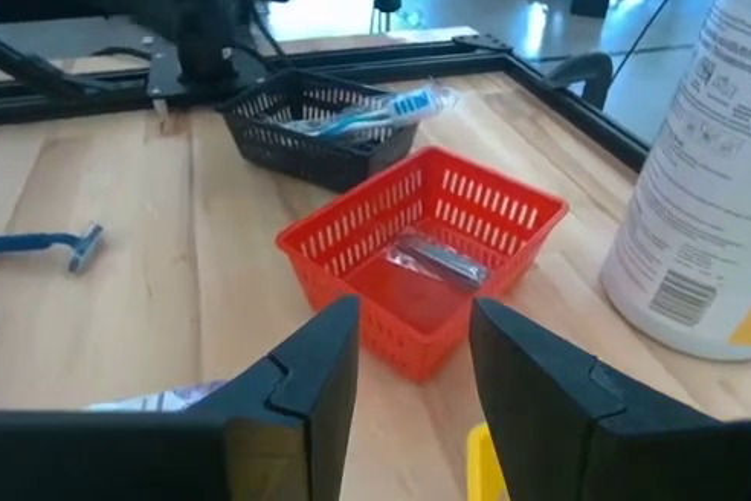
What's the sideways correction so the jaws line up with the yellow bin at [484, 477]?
Right: 3.0 centimeters.
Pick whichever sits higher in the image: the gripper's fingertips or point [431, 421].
The gripper's fingertips.
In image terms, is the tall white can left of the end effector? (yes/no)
No.
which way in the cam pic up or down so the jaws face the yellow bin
Down.
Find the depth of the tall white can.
23.5 centimeters.
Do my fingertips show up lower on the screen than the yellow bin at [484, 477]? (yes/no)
No.
